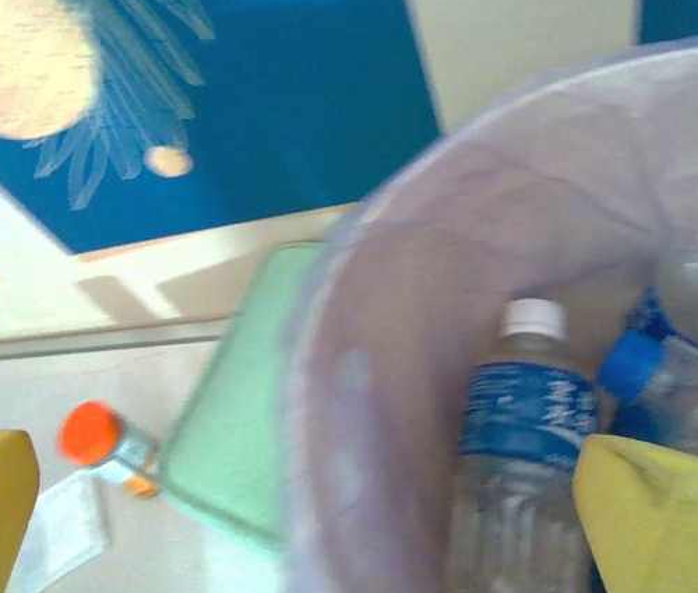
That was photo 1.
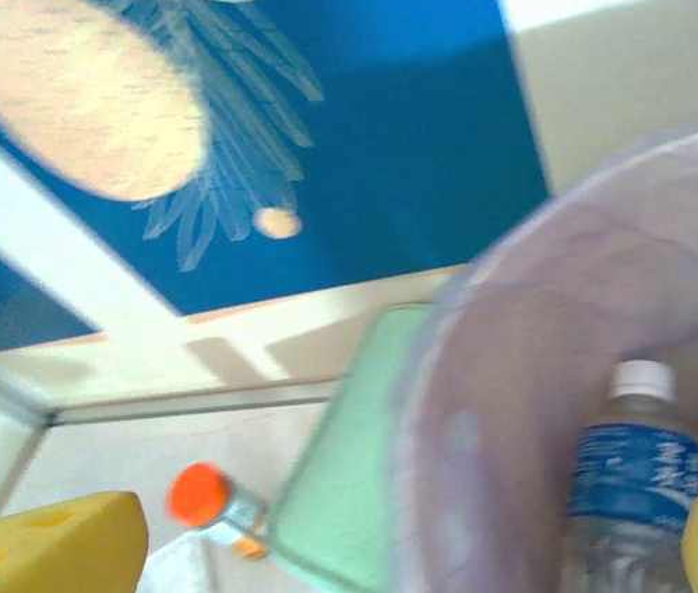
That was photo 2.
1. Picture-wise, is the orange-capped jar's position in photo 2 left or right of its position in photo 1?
Right.
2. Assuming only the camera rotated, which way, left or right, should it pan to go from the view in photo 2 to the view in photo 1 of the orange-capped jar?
Right.
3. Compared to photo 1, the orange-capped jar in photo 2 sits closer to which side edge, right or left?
Right.
